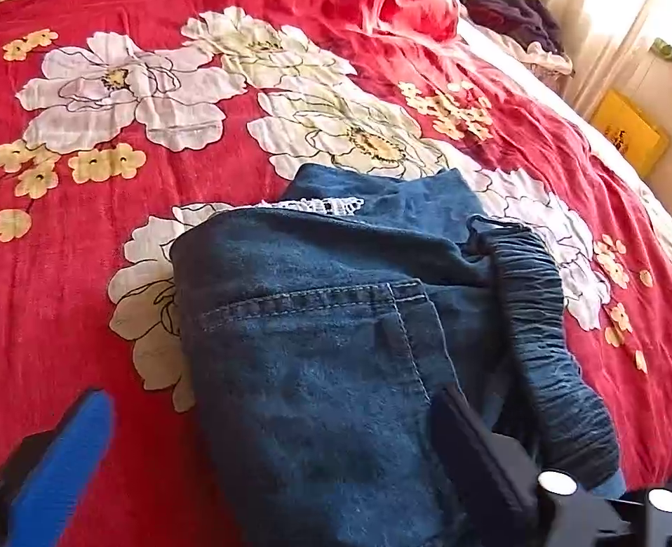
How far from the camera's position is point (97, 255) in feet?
0.585

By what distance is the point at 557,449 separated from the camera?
0.424 ft

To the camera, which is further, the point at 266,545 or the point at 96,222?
the point at 96,222

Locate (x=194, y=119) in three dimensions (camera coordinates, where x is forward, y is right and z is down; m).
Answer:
(0.250, -0.086, -0.098)

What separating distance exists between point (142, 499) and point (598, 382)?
0.246 meters

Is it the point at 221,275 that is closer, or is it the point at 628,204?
the point at 221,275

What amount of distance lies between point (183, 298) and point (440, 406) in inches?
3.65

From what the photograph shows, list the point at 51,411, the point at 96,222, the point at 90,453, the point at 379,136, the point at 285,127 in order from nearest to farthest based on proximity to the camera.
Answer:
the point at 90,453
the point at 51,411
the point at 96,222
the point at 285,127
the point at 379,136

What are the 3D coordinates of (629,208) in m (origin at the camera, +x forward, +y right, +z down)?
(0.365, 0.304, -0.065)

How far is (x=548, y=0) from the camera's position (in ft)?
4.783

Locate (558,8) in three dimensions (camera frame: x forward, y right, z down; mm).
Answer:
(1447, 1021, -1130)

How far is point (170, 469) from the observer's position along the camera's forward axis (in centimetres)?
13.5

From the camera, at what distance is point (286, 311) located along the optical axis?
0.137 metres

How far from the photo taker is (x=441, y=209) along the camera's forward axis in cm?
23.4

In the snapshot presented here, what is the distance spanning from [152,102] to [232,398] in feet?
0.709

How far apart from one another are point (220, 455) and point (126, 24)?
0.351 m

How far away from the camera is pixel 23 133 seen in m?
0.206

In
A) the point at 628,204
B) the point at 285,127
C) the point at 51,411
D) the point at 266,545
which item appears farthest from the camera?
the point at 628,204

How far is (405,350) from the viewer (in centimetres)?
14.4

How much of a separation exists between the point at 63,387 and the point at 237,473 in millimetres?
78

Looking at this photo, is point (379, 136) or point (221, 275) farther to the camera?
point (379, 136)

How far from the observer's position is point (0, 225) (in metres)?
0.170

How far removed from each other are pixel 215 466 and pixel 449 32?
1.971 feet
